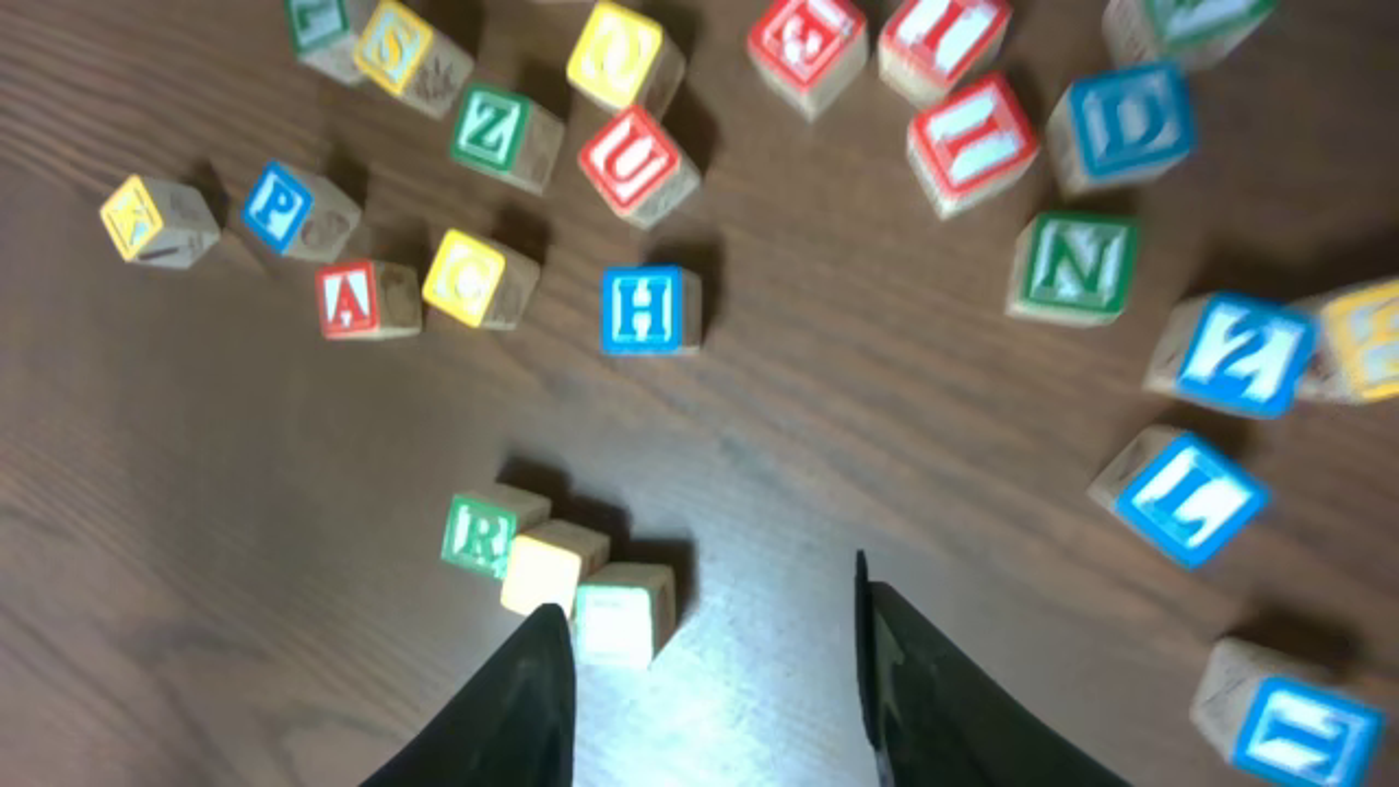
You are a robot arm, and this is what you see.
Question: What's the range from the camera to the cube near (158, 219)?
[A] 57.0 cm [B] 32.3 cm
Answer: B

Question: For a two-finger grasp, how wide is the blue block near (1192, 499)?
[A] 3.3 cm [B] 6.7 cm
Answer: A

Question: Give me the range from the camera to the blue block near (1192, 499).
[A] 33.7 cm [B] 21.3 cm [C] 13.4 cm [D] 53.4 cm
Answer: B

